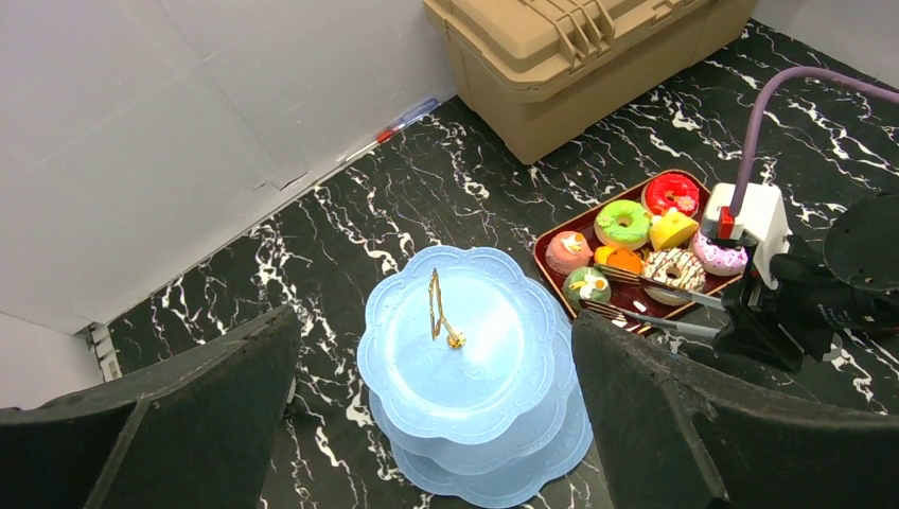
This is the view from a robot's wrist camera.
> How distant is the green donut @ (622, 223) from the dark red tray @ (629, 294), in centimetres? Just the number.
9.4
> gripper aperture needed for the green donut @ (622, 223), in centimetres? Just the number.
6.6
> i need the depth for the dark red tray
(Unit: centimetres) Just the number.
56.0
